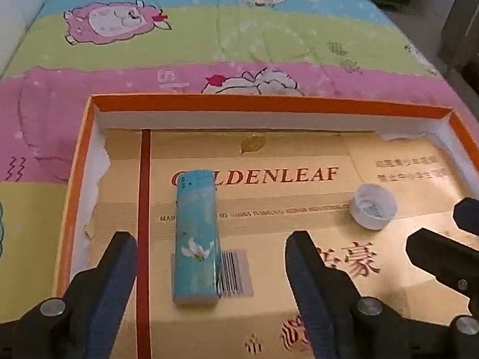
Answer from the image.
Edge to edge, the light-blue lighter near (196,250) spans 22 mm.
